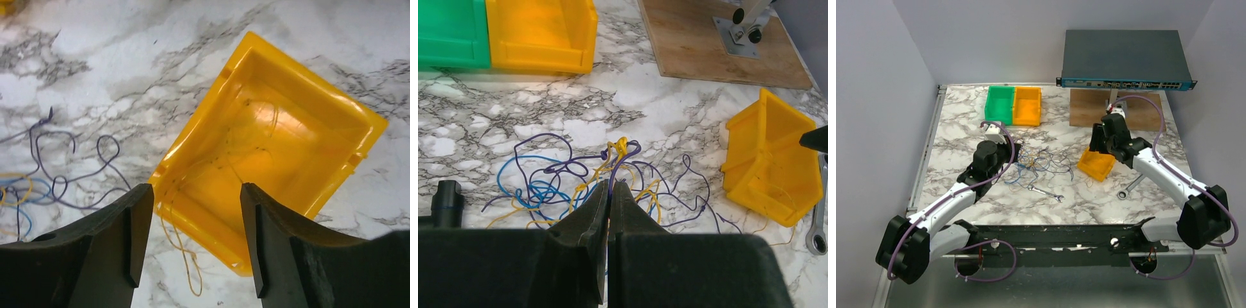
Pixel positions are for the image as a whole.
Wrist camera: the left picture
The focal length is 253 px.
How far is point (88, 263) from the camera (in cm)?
6.8
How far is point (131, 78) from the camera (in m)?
0.276
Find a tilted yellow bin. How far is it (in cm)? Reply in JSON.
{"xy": [275, 154], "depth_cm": 25.9}
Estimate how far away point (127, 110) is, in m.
0.280
